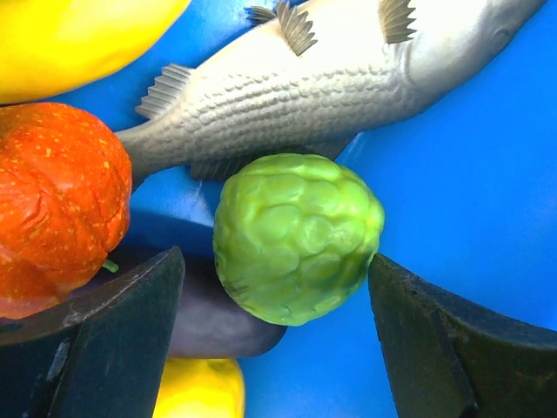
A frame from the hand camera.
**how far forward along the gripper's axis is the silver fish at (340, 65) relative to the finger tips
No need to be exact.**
49 mm

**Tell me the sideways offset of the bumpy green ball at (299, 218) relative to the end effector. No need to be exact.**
9 mm to the right

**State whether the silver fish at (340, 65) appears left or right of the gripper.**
Right

